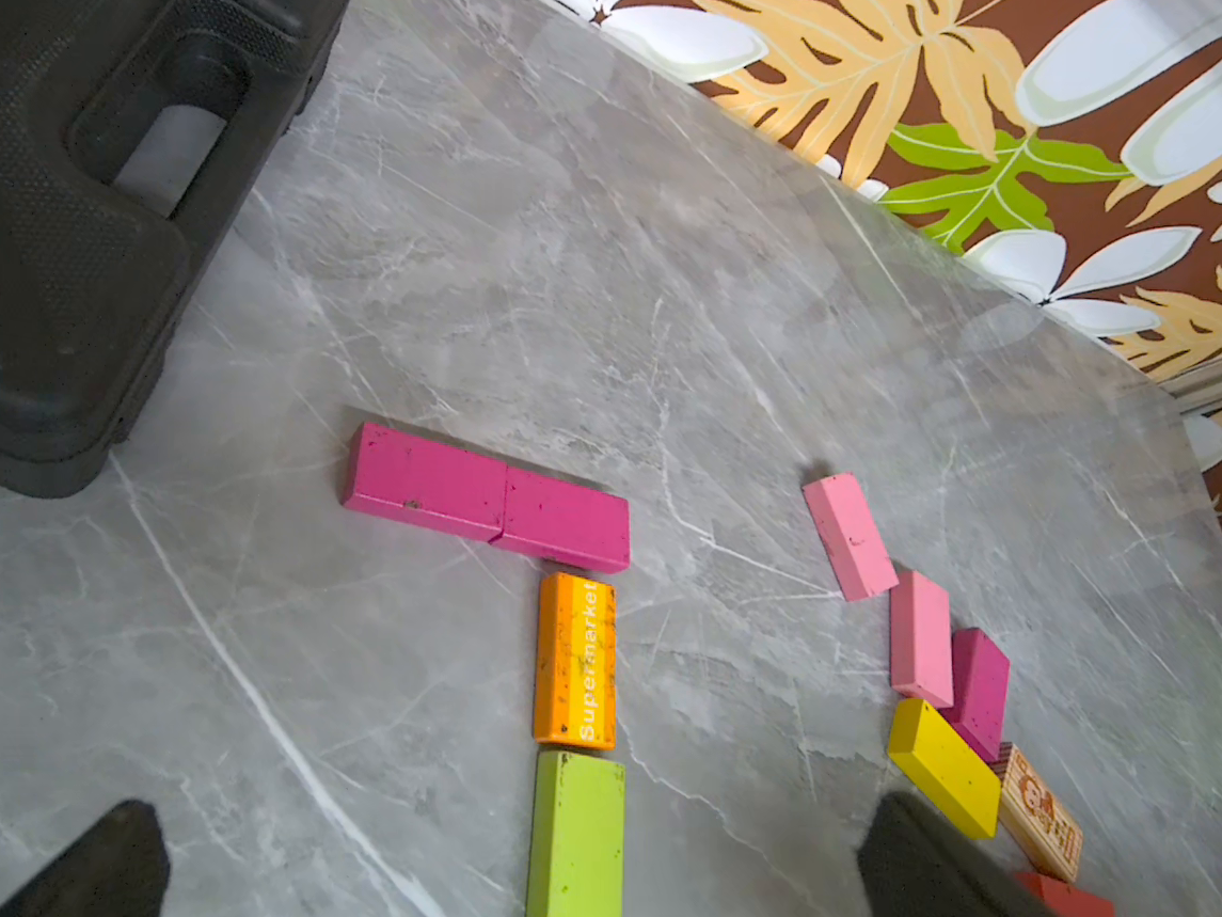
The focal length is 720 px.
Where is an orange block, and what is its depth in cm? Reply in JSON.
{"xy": [575, 663], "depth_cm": 27.2}
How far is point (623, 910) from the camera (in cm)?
26.2
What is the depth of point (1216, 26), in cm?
45.6
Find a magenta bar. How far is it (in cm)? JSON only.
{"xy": [485, 497], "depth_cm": 27.8}
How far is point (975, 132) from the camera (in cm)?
53.6
